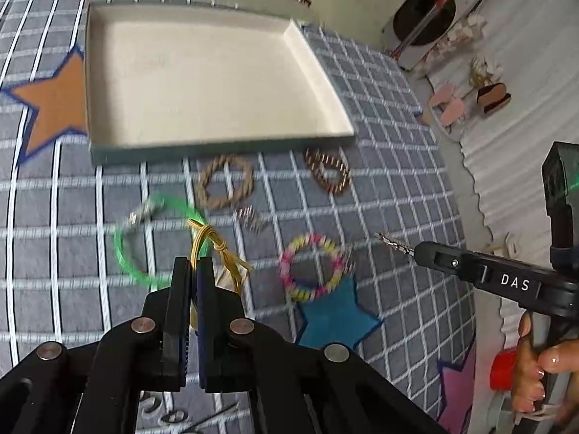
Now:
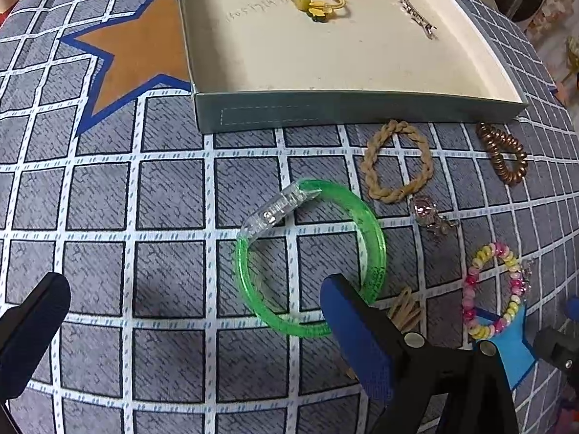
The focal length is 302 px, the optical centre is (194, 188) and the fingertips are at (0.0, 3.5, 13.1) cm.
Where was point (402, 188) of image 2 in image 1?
[225, 200]
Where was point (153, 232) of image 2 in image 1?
[66, 227]
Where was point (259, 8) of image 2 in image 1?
[148, 68]
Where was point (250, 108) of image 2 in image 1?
[124, 153]
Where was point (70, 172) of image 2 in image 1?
[13, 191]
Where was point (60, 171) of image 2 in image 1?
[7, 191]
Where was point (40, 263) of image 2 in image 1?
out of view
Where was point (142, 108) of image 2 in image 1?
[58, 149]
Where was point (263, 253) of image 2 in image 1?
[131, 240]
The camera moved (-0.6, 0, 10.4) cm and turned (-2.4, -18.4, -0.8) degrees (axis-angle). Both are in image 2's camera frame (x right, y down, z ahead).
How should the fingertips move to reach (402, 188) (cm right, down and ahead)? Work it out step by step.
Same point in image 1: (225, 200)
Lens distortion: too large to triangulate
Depth by eye ≈ 13.8 cm
Right of the camera ≈ 11.4 cm
Down from the camera ≈ 0.0 cm
From the fingertips = (right, down, depth) - fingertips = (11.4, 0.0, 13.8) - (0.0, 3.5, 13.1) = (11.4, -3.5, 0.7) cm
Between the fingers? no
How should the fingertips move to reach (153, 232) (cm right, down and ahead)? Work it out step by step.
Same point in image 1: (66, 227)
Lens distortion: too large to triangulate
Depth by eye ≈ 14.5 cm
Right of the camera = (x - centre x) · depth / focal length = (153 - 194) · 14.5 / 302 = -2.0 cm
Down from the camera = (y - centre y) · depth / focal length = (232 - 188) · 14.5 / 302 = 2.1 cm
From the fingertips = (right, down, depth) - fingertips = (-2.0, 2.1, 14.5) - (0.0, 3.5, 13.1) = (-2.0, -1.4, 1.4) cm
Between the fingers? no
